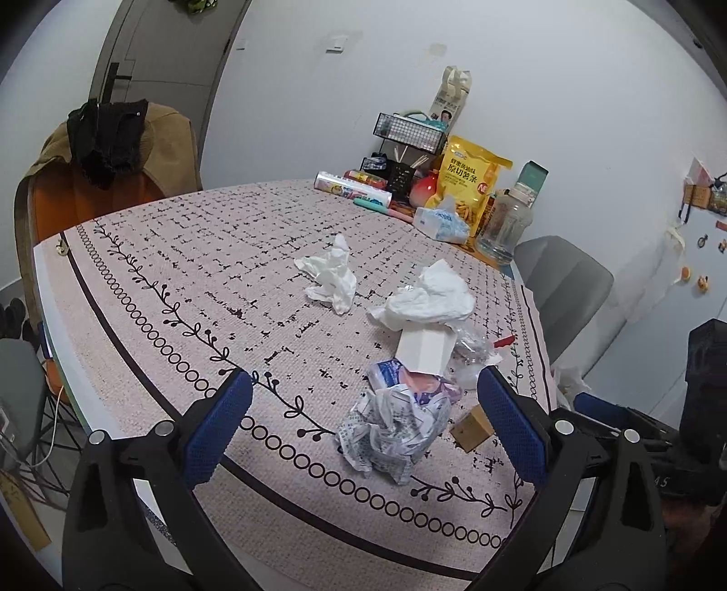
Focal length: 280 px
Prompt: Of the two, pixel (x=477, y=260) and pixel (x=462, y=60), which is closest to the camera?
Response: Pixel (x=477, y=260)

Prompt: What's the spatial distance between pixel (x=277, y=364) and pixel (x=466, y=359)?
Response: 18.9 centimeters

Prompt: From the camera's point of view, which is nearer: pixel (x=388, y=65) or pixel (x=466, y=359)?
Response: Pixel (x=466, y=359)

Prompt: Say the depth of pixel (x=277, y=364).
Response: 20.8 centimeters

Prompt: How far is it from pixel (x=388, y=65) over to pixel (x=477, y=260)?
Response: 97.1 centimeters

Prompt: Report the depth value at pixel (x=395, y=319).
Response: 24.2 centimeters

Prompt: Checking: how far is pixel (x=346, y=332) from my camera right now?
Response: 26.9 centimeters

Prompt: Pixel (x=462, y=60) and pixel (x=346, y=332): distance?
Response: 120.4 centimeters

